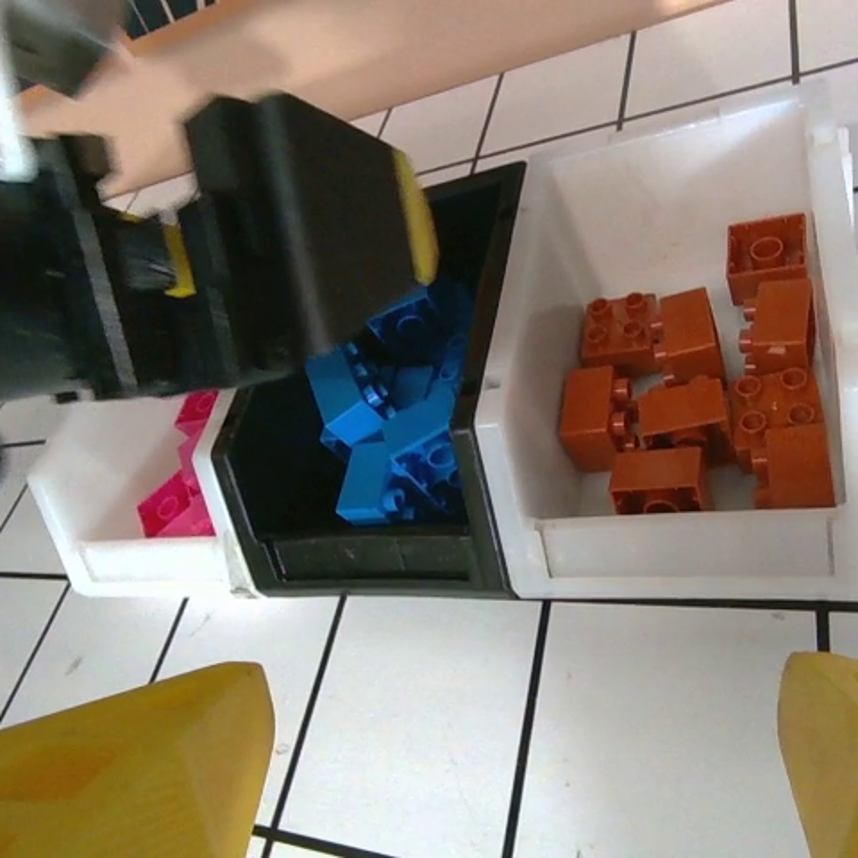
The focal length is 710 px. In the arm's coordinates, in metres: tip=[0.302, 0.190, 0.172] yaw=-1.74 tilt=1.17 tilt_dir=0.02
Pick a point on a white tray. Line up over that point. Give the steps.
White tray: at (113, 555)
Where the gripper would land: (736, 854)
Gap right in the image ≈ -0.254 m
Gap up in the image ≈ 0.132 m
Image right, in the arm's axes = (cos(yaw), sin(yaw)) = (cos(-1.74), sin(-1.74)) = (-0.168, -0.986)
Image up, in the arm's axes = (-sin(yaw), cos(yaw)) = (0.986, -0.168)
Move = gap right × image right + gap up × image up = -0.254 × (-0.168, -0.986) + 0.132 × (0.986, -0.168) = (0.173, 0.228) m
New position = tip + move = (0.302, 0.190) + (0.173, 0.228) = (0.475, 0.418) m
Length of the move = √(0.173² + 0.228²) = 0.286 m
Lined up already (within 0.02 m)? 0.286 ≥ 0.02, so no
